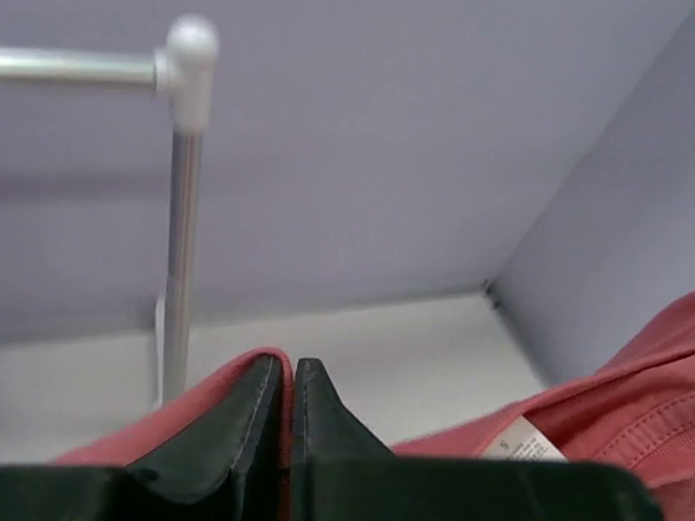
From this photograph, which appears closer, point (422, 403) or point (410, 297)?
point (422, 403)

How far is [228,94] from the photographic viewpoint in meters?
0.591

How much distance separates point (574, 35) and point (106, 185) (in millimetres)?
567

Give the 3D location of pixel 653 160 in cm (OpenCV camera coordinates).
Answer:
(40.4, -13.1, 79.4)

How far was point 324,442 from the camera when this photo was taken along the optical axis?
3.38 inches

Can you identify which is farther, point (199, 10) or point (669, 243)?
point (669, 243)

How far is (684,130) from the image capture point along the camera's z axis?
759 millimetres

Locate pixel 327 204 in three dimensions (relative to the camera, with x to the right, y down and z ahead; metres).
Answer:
(-0.028, -0.073, 0.760)

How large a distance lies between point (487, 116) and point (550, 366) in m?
0.442

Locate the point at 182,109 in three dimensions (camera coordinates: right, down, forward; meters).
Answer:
(-0.102, -0.093, 0.354)

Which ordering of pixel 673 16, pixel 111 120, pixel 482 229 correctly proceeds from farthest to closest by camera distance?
pixel 482 229
pixel 673 16
pixel 111 120

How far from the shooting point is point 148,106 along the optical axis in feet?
1.851

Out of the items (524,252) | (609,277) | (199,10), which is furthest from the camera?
(524,252)

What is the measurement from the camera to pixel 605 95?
0.808m

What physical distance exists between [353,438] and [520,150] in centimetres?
79.4

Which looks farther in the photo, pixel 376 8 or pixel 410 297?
pixel 410 297

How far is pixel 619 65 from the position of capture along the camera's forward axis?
77.4 centimetres

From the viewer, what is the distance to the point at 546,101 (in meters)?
0.772

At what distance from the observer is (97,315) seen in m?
0.745

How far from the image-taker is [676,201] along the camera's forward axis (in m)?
0.770

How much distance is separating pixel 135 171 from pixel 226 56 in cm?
16.0

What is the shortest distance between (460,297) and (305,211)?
15.02 inches

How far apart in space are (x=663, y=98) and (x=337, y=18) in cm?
46.6
